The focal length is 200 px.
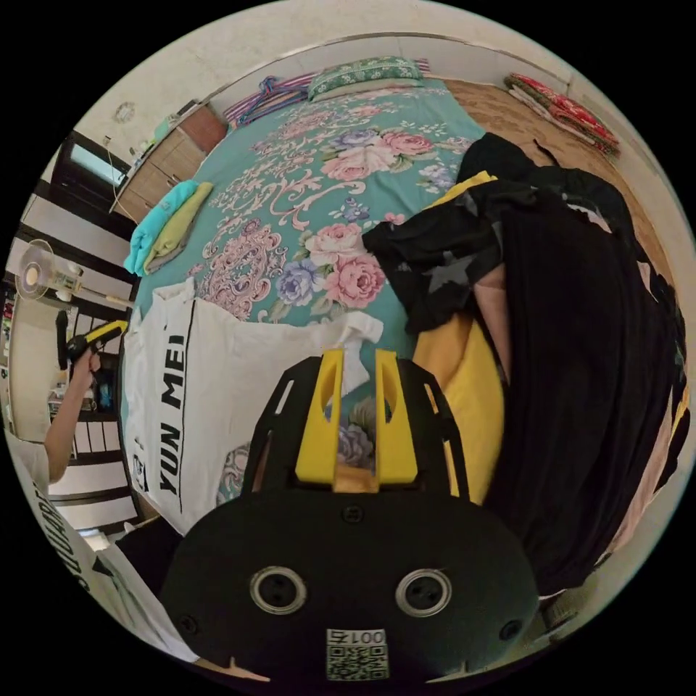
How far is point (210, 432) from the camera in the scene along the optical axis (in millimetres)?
326

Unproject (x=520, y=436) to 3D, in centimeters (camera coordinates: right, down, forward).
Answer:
(13.8, 6.6, 12.1)

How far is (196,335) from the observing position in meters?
0.370

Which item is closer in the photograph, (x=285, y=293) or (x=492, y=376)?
(x=492, y=376)

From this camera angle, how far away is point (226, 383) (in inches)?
13.06

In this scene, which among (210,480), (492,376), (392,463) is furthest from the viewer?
(210,480)

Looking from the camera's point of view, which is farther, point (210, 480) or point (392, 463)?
point (210, 480)

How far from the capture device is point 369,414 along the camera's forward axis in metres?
0.266

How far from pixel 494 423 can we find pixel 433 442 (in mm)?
130

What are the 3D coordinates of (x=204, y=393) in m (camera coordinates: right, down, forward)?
(-0.293, 0.079, 0.343)

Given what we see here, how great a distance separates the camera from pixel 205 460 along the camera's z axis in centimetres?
31.9

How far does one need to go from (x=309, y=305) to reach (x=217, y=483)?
38.8 cm

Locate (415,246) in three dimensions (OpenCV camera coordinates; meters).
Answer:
(0.098, -0.159, 0.268)

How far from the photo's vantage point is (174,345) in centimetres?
39.2

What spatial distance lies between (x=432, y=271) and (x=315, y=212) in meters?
0.267

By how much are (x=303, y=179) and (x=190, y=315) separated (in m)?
0.420

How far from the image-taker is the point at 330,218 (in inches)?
13.07

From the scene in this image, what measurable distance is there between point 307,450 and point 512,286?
239mm

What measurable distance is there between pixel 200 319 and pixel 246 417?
25.0cm

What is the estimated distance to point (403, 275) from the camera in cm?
28.0

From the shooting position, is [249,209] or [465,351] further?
[249,209]

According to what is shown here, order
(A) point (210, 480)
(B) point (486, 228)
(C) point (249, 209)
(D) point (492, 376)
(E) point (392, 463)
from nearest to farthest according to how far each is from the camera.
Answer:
(E) point (392, 463)
(D) point (492, 376)
(B) point (486, 228)
(A) point (210, 480)
(C) point (249, 209)

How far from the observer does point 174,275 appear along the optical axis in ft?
1.553
